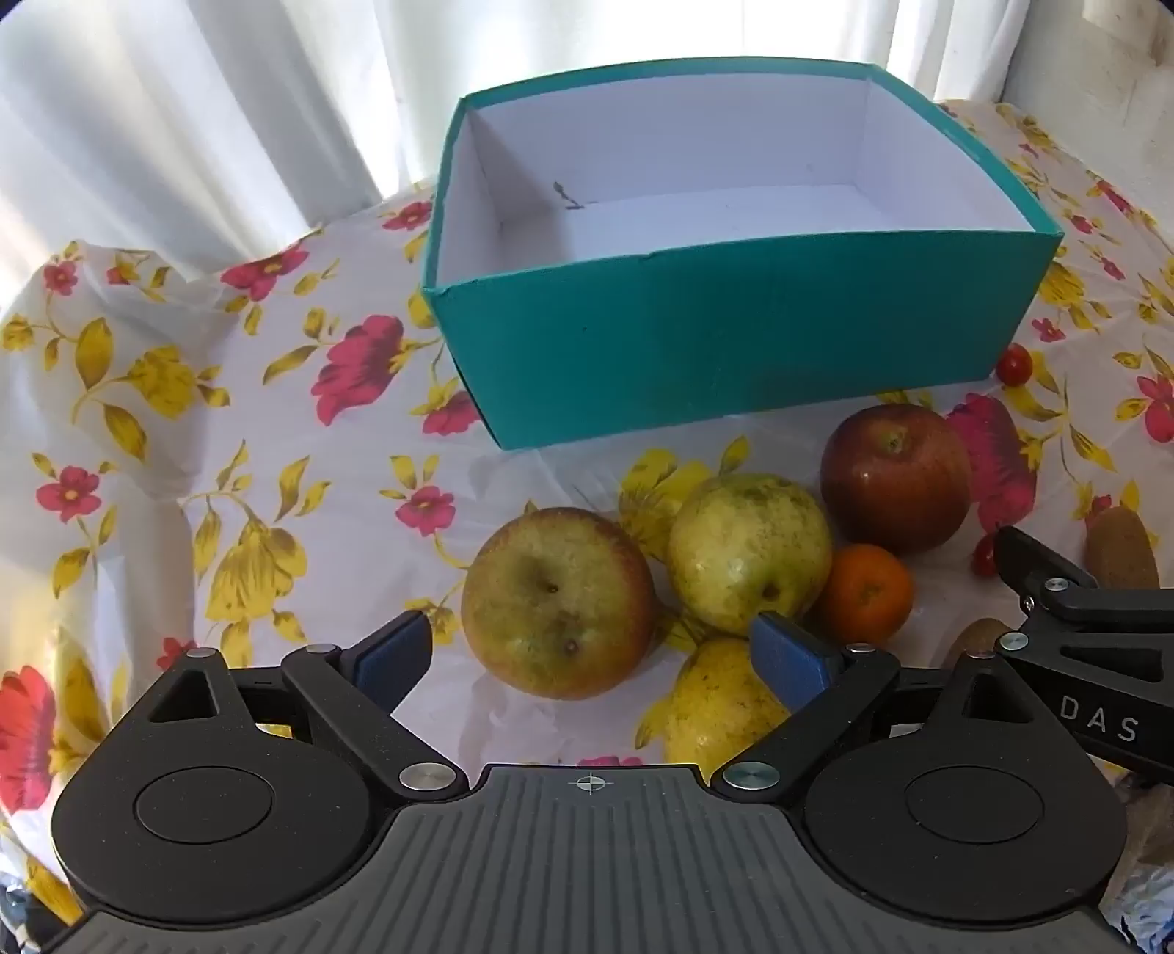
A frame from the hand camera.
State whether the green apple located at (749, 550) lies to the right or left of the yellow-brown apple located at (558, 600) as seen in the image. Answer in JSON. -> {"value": "right"}
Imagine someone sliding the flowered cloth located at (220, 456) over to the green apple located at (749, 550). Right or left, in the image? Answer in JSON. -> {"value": "right"}
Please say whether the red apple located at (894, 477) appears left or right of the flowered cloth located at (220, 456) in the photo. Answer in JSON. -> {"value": "right"}
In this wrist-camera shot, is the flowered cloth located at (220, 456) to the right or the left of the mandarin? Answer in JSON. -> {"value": "left"}
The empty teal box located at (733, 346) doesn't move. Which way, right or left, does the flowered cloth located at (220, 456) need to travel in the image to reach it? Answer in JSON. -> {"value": "right"}
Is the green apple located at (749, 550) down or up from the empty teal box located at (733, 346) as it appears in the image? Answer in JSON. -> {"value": "down"}
